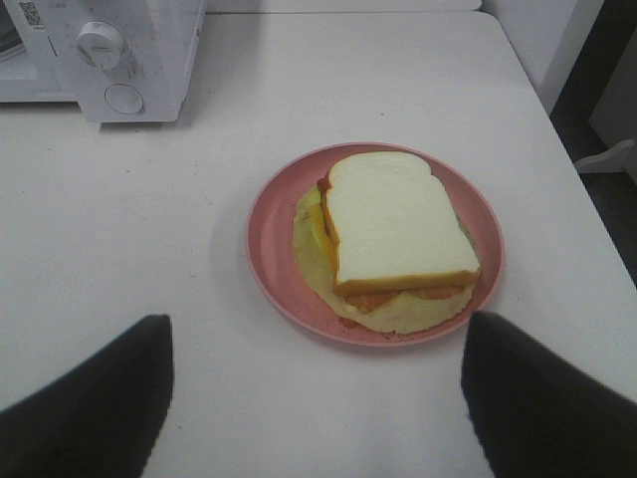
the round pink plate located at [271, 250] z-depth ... 42.1 cm.
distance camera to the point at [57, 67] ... 46.3 cm.
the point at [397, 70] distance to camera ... 60.3 cm.
